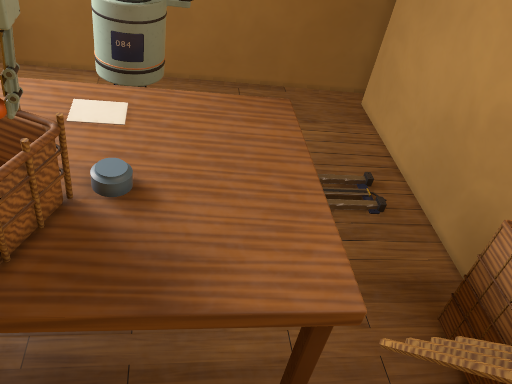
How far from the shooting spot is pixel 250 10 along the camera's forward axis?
3.215 meters

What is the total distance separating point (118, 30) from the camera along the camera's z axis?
5.856 ft

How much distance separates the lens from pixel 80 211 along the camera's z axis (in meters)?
1.188

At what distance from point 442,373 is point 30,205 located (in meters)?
1.682

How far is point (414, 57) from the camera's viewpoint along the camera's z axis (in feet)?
9.395

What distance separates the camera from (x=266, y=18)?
128.59 inches

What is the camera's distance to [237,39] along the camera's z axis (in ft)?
10.953

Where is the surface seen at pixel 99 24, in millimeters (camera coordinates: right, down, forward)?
(-607, -650, 1804)

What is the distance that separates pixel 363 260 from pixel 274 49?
5.978 ft

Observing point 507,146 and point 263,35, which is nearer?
point 507,146

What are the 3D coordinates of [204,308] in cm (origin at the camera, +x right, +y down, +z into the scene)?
(-11.3, 25.7, 102.4)

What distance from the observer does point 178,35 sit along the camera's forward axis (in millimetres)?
3265

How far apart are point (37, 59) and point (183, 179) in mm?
2474

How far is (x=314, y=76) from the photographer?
361.1cm

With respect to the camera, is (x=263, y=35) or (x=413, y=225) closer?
(x=413, y=225)

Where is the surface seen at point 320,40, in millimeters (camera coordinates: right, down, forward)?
(475, -1116, 3424)

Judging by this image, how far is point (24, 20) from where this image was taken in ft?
10.066

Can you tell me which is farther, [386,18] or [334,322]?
[386,18]

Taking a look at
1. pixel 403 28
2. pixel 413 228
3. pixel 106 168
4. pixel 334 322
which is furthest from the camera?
pixel 403 28

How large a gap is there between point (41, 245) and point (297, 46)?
9.042 ft

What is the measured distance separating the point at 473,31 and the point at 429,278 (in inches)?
49.20

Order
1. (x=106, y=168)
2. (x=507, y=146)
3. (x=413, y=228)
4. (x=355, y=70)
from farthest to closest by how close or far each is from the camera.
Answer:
(x=355, y=70), (x=413, y=228), (x=507, y=146), (x=106, y=168)

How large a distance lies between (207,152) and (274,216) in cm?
33.4
